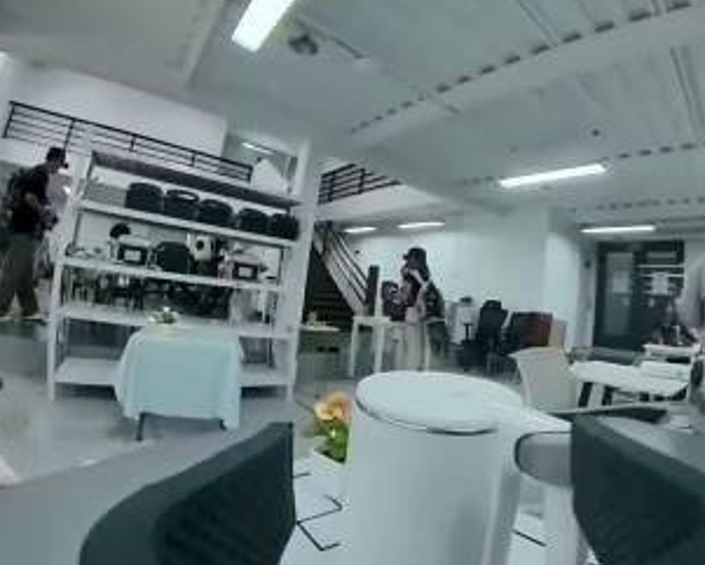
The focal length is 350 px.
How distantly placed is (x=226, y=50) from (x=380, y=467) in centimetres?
338.3

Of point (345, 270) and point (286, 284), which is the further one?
point (345, 270)

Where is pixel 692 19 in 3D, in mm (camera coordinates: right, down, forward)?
(1819, -1510, 1082)

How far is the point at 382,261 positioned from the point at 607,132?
12.716ft

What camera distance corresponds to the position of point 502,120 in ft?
9.90

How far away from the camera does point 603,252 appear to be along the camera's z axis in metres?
4.46

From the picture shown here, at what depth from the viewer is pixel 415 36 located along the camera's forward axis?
2.16 m

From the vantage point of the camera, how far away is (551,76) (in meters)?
1.95

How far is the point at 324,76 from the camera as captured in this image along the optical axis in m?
2.89

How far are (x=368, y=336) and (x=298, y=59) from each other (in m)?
3.33

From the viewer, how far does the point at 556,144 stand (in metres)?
3.21

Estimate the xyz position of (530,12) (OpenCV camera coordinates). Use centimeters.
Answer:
(101.2, -168.1, 163.5)

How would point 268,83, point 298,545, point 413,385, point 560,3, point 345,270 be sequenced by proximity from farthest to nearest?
1. point 345,270
2. point 268,83
3. point 560,3
4. point 298,545
5. point 413,385

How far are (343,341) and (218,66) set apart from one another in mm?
3154

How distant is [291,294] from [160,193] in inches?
59.84

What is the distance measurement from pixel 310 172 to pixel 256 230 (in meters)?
1.02

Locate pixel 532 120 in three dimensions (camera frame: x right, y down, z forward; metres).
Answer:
(1.676, -1.573, 2.874)

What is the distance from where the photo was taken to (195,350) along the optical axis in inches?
83.82

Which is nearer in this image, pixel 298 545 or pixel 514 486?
pixel 514 486

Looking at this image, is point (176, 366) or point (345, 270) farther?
point (345, 270)

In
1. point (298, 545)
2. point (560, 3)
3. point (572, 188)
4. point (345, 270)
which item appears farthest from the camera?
point (345, 270)

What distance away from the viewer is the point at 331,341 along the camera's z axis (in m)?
4.12

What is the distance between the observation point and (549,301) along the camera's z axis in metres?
4.33
